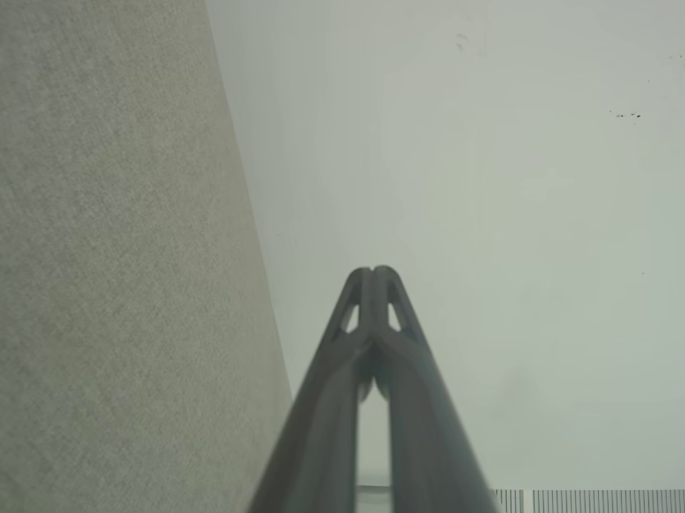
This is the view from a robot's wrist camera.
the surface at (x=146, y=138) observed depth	22.6 cm.
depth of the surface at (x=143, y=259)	22.5 cm.
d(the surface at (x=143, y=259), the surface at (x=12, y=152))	8.4 cm.
